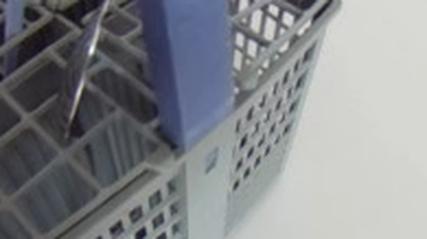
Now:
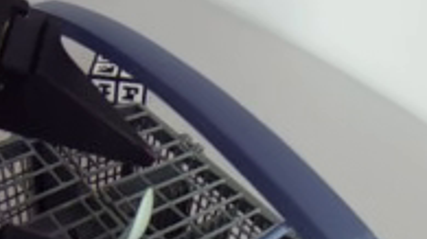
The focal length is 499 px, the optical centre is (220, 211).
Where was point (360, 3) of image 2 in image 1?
out of view
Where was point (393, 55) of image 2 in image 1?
out of view
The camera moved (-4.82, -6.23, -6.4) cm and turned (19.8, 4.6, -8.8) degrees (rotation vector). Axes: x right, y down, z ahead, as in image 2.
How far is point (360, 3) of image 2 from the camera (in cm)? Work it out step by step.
In image 1: out of view, so can't triangulate
Depth ~ 65.1 cm
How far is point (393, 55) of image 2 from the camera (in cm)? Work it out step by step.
In image 1: out of view, so can't triangulate
Depth ~ 65.5 cm
